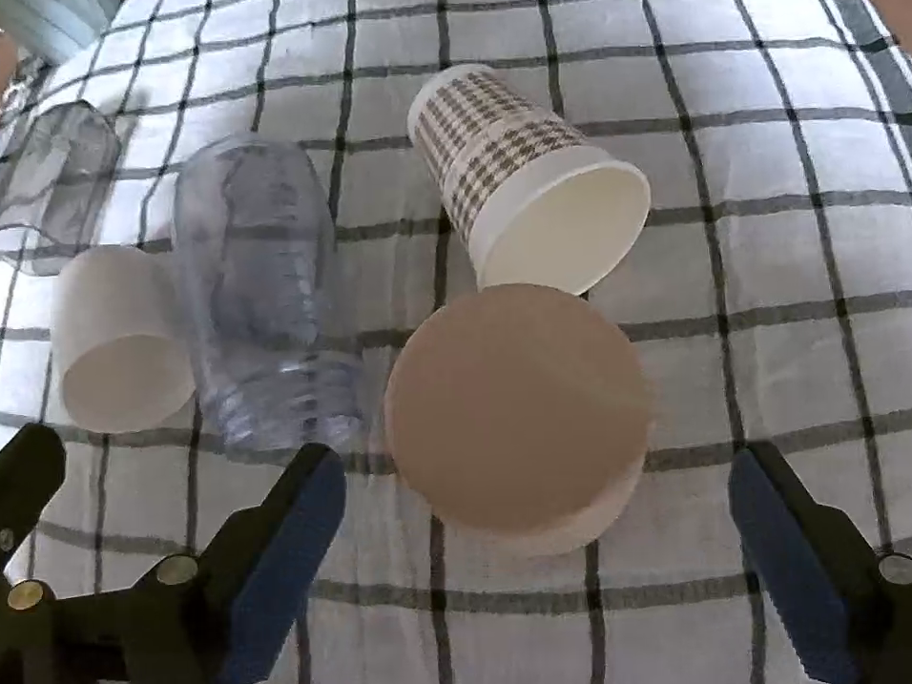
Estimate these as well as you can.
[request] Adding atmospheric haze in post, where far objects fade toward gray, which of the plain tan cup at (519, 401) or the paper cup at (519, 172) would fade more toward gray?
[reply] the paper cup
[request] Suppose the plain tan cup at (519, 401) and the paper cup at (519, 172) traded spots. Would the plain tan cup at (519, 401) then be nearer the camera than the paper cup at (519, 172)?
[reply] no
